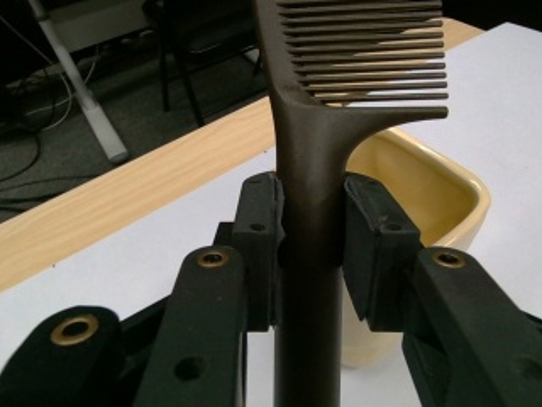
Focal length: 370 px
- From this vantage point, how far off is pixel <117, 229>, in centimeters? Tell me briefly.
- The range from the camera to pixel <117, 229> is 33.0 cm.
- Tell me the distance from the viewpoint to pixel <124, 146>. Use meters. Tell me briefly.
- In camera coordinates, pixel <124, 146> has a depth of 1.410 m.
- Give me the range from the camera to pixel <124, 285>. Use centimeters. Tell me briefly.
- Pixel <124, 285> has a depth from the camera of 26.9 cm.
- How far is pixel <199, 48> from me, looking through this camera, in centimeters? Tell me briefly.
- Relative to the camera, pixel <199, 48> sits at a depth of 99.9 cm.
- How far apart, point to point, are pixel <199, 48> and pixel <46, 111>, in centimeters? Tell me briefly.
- Pixel <199, 48> and pixel <46, 111> sit about 98.8 cm from each other.
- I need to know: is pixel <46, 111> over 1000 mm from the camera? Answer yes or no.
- yes
